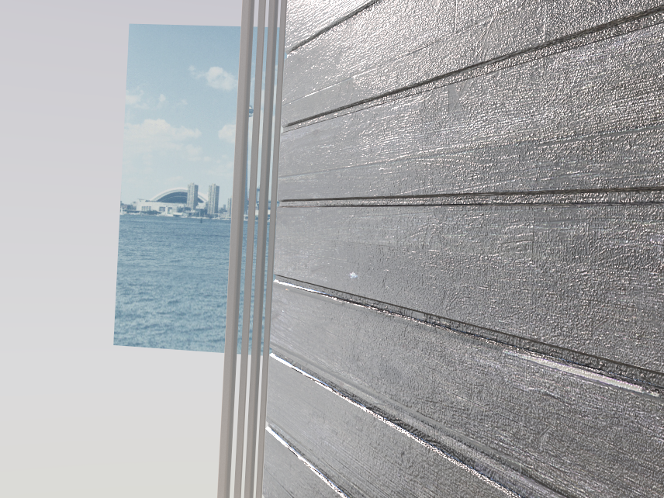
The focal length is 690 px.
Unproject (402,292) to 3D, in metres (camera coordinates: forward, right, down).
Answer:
(0.78, 0.08, 0.05)

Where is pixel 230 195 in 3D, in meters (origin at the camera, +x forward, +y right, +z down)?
(30.89, -4.55, -2.39)

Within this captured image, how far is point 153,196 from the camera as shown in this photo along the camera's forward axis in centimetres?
3122

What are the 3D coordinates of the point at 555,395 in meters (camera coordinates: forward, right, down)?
(0.56, 0.18, 0.12)

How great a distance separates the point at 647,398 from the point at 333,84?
2.09 feet

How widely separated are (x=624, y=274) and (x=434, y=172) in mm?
272

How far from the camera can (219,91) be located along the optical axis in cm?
3078

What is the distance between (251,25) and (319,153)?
76 centimetres

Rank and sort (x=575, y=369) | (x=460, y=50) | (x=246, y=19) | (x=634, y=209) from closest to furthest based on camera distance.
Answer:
(x=634, y=209)
(x=575, y=369)
(x=460, y=50)
(x=246, y=19)

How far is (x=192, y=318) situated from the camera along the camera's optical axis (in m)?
31.2

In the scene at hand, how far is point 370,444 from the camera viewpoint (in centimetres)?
84

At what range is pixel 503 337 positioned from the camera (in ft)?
2.05

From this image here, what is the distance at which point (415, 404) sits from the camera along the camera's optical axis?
75 centimetres

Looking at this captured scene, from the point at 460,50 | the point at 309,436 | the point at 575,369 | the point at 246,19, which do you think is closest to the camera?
the point at 575,369

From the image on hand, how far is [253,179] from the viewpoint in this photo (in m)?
1.63

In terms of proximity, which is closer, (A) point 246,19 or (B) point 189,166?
(A) point 246,19

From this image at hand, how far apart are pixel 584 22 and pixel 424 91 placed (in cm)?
23

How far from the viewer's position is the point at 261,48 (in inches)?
63.6

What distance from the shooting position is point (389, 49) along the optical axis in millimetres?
828

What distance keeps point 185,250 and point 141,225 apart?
2.32m

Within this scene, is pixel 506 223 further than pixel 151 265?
No

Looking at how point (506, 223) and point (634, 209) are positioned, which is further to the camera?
point (506, 223)

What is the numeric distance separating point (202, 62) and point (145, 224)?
7.78 m
